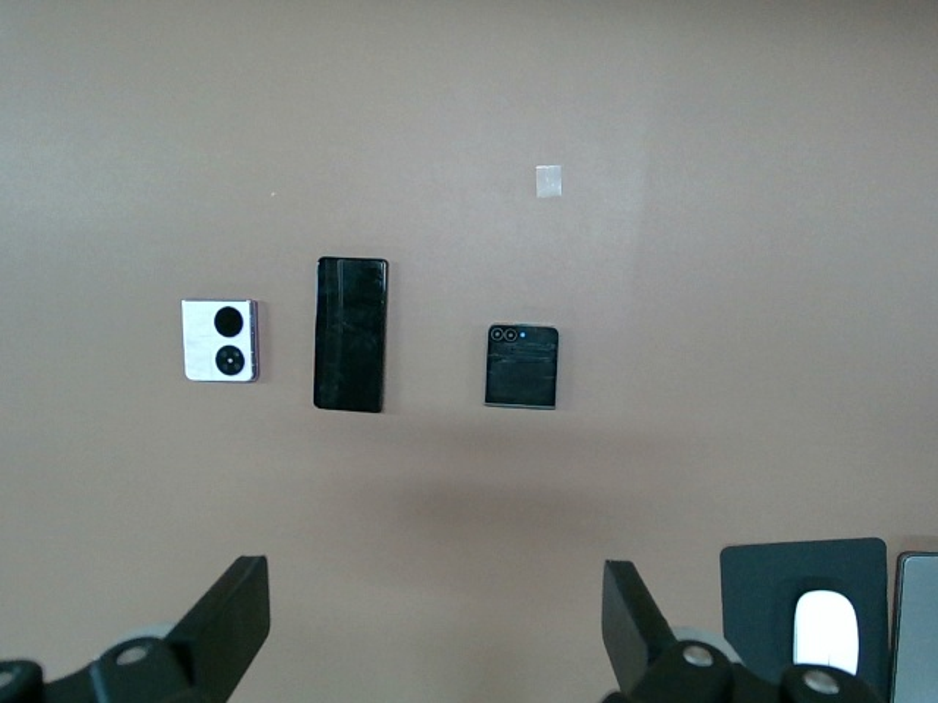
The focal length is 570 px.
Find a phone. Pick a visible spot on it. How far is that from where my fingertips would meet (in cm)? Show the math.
Where the fingertips would meet: pixel (437, 572), depth ≈ 16.4 cm
Phone: pixel (349, 284), depth ≈ 57.3 cm
Forward = object depth - fingertip depth = 57.3 - 16.4 = 40.9 cm
Right of the fingertips ≈ -11.5 cm
Down from the fingertips ≈ -13.6 cm
Straight-line distance = √(forward² + right² + down²) = √(40.9² + (-11.5)² + (-13.6)²) = 44.6 cm
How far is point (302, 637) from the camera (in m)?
0.628
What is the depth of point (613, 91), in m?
0.537
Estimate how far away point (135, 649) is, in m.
0.105
